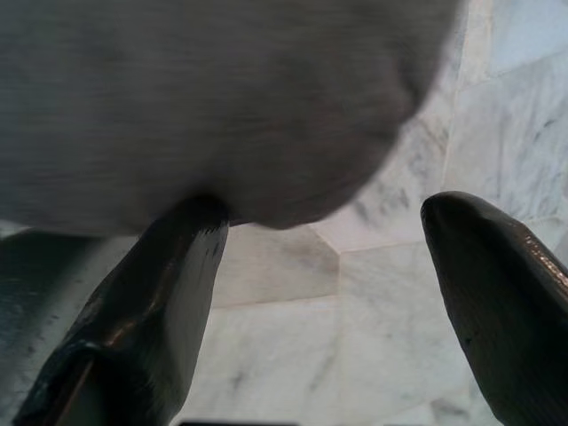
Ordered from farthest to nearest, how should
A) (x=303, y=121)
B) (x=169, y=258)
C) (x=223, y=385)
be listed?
(x=223, y=385)
(x=303, y=121)
(x=169, y=258)

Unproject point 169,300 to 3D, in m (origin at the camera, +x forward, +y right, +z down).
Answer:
(0.059, -0.019, 0.015)

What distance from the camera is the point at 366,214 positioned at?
668 millimetres

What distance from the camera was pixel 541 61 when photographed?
28.79 inches

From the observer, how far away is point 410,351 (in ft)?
2.527

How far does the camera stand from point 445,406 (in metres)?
0.842

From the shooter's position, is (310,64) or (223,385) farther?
(223,385)

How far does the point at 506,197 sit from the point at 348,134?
2.604 feet

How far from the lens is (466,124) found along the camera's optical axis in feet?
2.294

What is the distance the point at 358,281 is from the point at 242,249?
23.9cm

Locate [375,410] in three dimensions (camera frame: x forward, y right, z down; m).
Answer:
(0.803, 0.210, 0.459)

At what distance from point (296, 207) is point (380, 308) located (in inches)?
26.58

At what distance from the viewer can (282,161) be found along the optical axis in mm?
91

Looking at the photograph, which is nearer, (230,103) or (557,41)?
(230,103)

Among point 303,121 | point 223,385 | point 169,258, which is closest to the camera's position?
point 169,258

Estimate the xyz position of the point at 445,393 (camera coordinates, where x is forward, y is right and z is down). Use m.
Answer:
(0.831, 0.382, 0.436)

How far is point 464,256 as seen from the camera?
76 mm

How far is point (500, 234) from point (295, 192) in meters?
0.050

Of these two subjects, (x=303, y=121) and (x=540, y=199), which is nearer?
(x=303, y=121)

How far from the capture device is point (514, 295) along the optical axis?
0.201 feet

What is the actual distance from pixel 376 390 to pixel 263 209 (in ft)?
2.702

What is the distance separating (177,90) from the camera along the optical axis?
76 millimetres
